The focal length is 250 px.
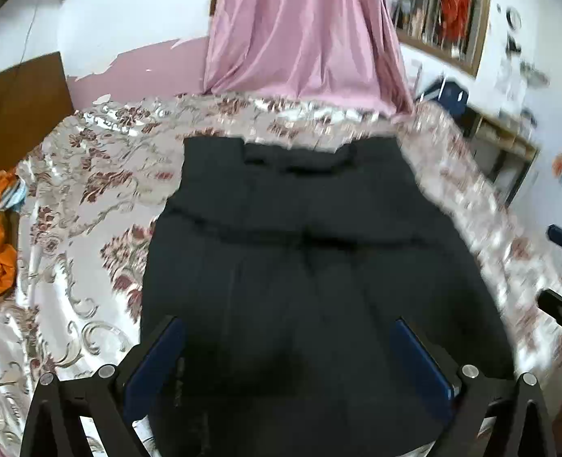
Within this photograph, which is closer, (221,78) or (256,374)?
(256,374)

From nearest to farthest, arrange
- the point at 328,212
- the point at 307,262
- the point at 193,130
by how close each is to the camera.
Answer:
the point at 307,262 < the point at 328,212 < the point at 193,130

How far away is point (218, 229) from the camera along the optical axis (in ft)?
1.07

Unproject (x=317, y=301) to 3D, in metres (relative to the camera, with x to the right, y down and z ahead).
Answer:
(0.042, 0.083, 0.276)

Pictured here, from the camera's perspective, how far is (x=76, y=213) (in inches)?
13.96

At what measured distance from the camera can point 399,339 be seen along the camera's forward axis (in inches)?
3.56

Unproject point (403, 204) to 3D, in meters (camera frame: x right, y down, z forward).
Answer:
(0.220, -0.046, 0.413)

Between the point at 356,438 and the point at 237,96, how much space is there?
1098 millimetres

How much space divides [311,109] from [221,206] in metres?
0.84

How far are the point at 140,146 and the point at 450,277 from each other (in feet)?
2.37

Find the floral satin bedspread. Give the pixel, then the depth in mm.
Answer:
(89,208), 359 mm

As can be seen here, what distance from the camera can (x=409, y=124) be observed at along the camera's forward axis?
110.4cm

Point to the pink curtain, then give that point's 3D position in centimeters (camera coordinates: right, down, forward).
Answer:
[304, 34], at (11.0, -97.9, 97.2)

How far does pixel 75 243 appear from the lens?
0.938 feet

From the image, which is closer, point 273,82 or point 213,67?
point 213,67

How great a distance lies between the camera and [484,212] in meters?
0.64

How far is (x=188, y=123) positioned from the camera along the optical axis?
2.144 ft

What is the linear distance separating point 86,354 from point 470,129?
1.79 m

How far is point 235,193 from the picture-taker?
38.2 cm
